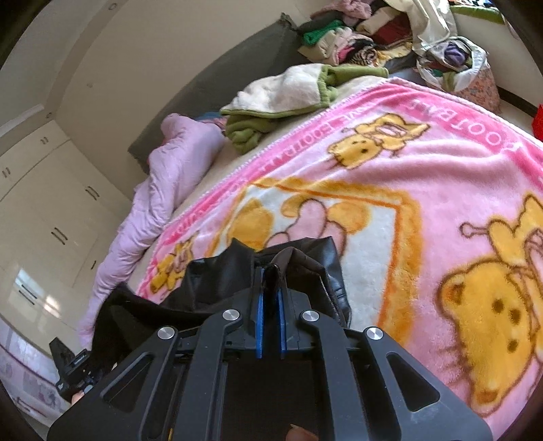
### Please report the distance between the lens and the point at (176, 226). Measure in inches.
27.0 in

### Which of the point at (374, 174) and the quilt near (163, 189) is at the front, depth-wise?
The point at (374, 174)

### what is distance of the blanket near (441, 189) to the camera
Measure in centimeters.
19.7 cm

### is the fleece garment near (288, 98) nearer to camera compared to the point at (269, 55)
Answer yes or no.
Yes

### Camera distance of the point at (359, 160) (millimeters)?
335 mm

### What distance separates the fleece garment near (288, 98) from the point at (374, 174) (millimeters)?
586 mm

